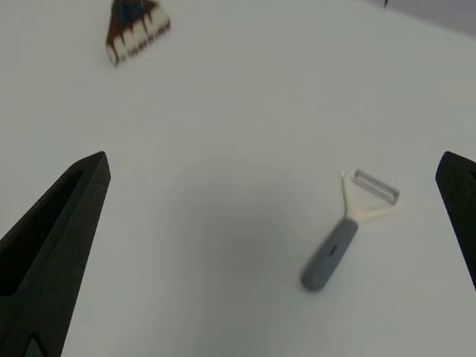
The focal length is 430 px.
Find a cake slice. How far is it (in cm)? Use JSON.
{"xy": [141, 21], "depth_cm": 56.3}
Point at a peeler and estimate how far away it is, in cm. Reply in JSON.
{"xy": [324, 263], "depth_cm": 43.2}
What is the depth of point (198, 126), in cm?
53.7
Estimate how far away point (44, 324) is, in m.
0.084
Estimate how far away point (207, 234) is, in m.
0.469
